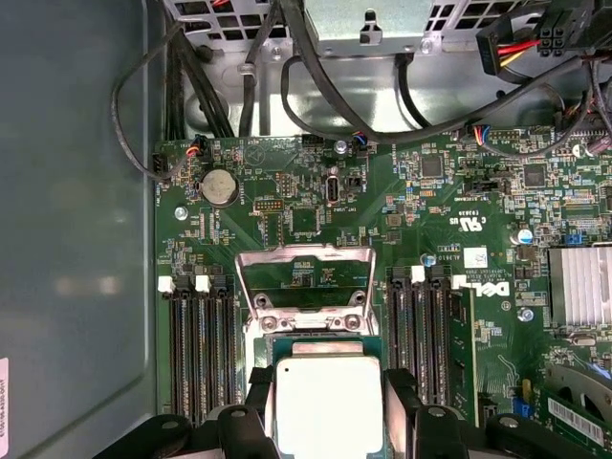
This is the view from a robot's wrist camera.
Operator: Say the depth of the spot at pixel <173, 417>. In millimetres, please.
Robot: 106 millimetres
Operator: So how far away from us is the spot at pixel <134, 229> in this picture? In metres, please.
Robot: 0.203 metres
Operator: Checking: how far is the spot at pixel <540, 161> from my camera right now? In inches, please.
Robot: 8.5 inches
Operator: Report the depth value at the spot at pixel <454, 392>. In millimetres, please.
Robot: 201 millimetres
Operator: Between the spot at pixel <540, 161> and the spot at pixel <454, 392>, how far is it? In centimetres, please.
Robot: 13.9 centimetres
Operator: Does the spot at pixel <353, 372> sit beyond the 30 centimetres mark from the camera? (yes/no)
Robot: no
